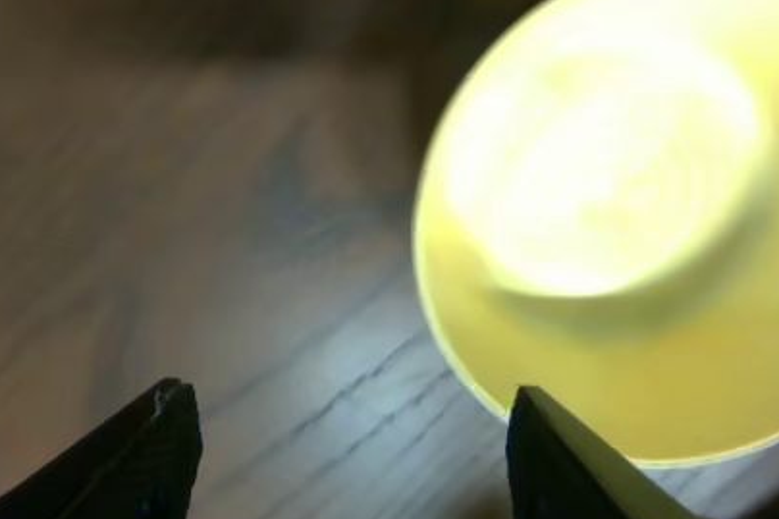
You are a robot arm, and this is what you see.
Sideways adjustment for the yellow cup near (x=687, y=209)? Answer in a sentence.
For the fingers to line up with the yellow cup near (x=687, y=209), the hand should shift 100 millimetres to the right.
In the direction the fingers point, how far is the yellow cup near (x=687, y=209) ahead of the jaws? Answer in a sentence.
For the fingertips to be even with the yellow cup near (x=687, y=209), the arm must advance 95 millimetres.
